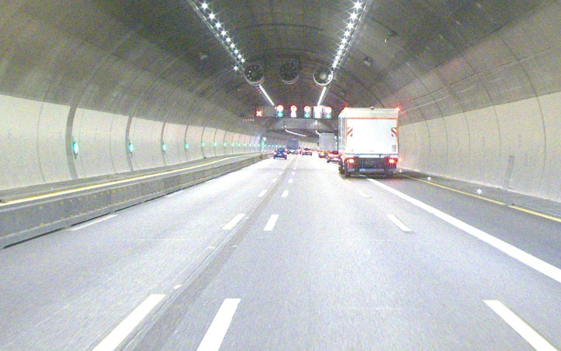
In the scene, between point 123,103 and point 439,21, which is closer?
point 439,21

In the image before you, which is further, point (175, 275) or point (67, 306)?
point (175, 275)

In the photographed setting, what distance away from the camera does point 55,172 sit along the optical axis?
176 feet

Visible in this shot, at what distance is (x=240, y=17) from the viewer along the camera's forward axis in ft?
240

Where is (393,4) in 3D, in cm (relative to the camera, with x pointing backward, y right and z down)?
(-5810, 448, -673)

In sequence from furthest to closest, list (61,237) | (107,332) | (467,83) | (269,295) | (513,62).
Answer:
(467,83)
(513,62)
(61,237)
(269,295)
(107,332)

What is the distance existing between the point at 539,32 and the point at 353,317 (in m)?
27.7

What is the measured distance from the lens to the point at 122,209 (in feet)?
107

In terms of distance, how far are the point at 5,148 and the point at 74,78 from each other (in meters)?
9.94

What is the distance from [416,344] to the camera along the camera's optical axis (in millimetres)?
11106

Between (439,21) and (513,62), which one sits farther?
(439,21)

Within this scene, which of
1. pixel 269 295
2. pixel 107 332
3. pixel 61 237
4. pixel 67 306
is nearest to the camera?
pixel 107 332

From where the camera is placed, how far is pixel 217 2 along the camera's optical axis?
6224 centimetres

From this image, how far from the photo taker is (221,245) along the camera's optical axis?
2165 centimetres

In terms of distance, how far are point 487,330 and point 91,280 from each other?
18.8ft

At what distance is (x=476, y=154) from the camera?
215 ft

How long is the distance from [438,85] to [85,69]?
75.4 feet

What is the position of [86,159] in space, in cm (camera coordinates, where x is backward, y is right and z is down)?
(-6130, -806, -67)

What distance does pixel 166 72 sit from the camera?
3093 inches

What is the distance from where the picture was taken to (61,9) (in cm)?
4449

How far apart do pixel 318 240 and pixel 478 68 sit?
3349cm

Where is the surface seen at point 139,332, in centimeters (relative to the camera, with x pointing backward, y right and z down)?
(-1186, -114, 125)

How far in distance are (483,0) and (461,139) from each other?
30742mm
